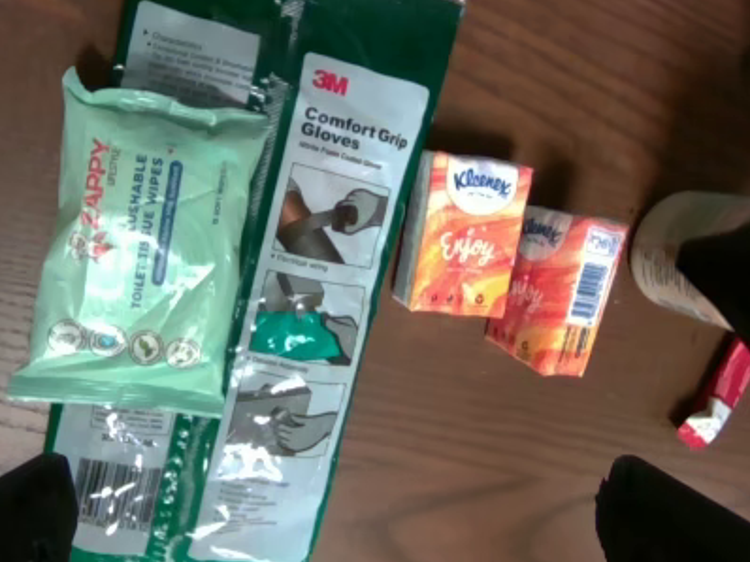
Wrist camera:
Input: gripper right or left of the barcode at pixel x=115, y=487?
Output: Right
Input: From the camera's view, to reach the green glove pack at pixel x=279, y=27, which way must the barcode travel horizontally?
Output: Right
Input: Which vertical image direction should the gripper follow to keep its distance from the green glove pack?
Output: Down
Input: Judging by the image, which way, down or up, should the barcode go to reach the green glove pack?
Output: Up
